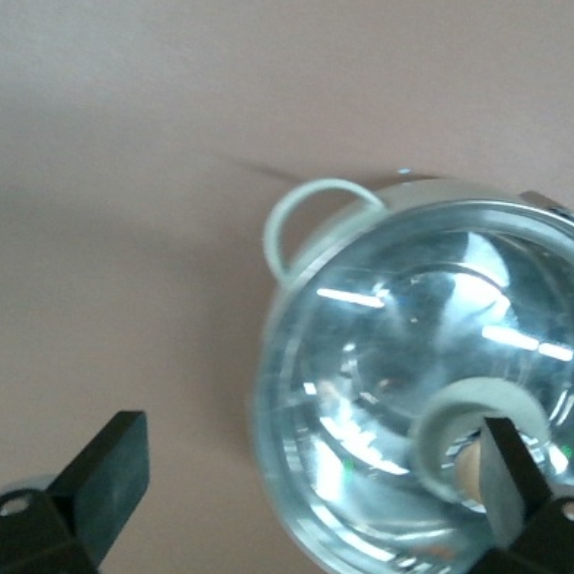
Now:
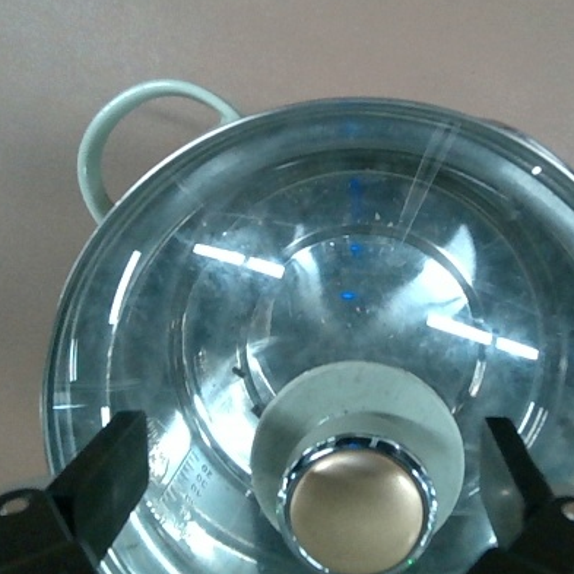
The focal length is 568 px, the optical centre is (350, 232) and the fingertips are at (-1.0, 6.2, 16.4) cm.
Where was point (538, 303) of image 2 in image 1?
[570, 317]
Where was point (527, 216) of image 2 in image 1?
[560, 257]
